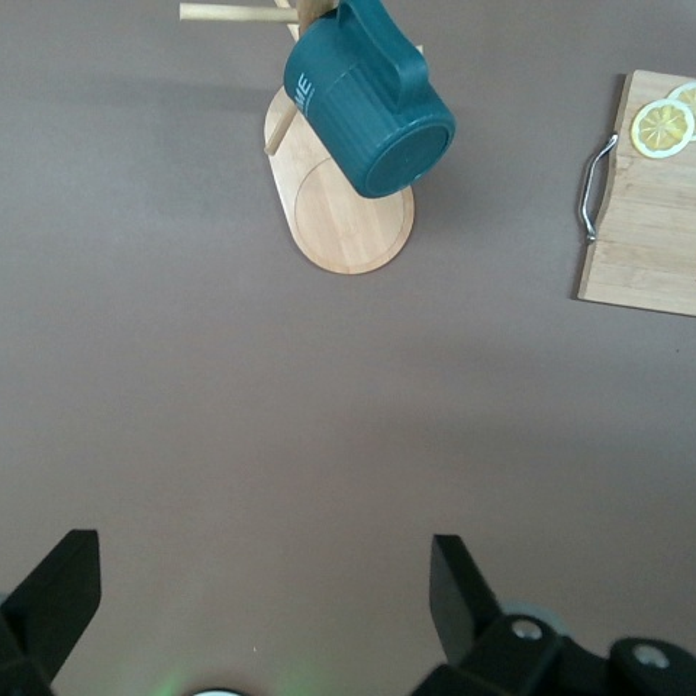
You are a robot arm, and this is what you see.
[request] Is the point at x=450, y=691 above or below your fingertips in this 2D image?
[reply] Below.
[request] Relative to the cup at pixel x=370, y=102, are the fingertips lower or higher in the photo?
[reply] Lower.
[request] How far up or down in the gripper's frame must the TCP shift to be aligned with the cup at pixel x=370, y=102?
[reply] 198 mm up.
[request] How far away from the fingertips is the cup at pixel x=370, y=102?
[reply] Approx. 279 mm.
